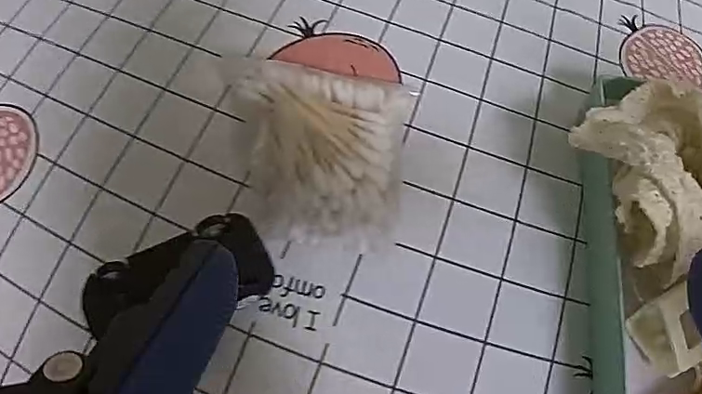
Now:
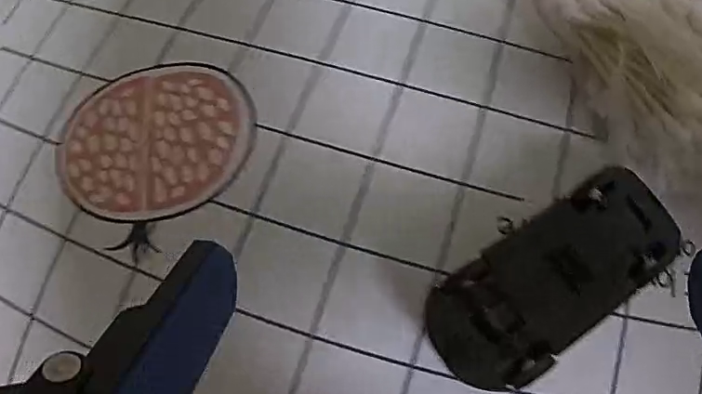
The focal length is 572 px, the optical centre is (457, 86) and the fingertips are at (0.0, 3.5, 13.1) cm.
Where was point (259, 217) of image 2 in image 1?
[26, 217]
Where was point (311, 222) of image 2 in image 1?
[55, 225]
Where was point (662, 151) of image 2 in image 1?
[294, 209]
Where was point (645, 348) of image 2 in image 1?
[260, 361]
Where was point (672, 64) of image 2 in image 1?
[312, 143]
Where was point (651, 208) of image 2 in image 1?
[254, 251]
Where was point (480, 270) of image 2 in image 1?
[119, 269]
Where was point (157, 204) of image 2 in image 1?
out of view
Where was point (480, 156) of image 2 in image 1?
[170, 195]
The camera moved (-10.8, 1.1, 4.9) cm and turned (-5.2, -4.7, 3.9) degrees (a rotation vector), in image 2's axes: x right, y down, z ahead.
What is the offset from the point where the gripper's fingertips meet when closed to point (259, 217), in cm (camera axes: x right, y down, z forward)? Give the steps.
Match in image 1: (26, 217)
Lens distortion: too large to triangulate
Depth ≈ 16.2 cm
Right of the camera ≈ -6.0 cm
Down from the camera ≈ 3.9 cm
Offset = (right, down, depth) - fingertips = (-6.0, 3.9, 16.2) - (0.0, 3.5, 13.1) = (-6.0, 0.4, 3.1) cm
Between the fingers? no
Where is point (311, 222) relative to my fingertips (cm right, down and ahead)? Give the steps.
Match in image 1: (55, 225)
Lens distortion: too large to triangulate
Depth ≈ 16.3 cm
Right of the camera ≈ -4.3 cm
Down from the camera ≈ 4.0 cm
Offset = (right, down, depth) - fingertips = (-4.3, 4.0, 16.3) - (0.0, 3.5, 13.1) = (-4.3, 0.5, 3.2) cm
Between the fingers? no
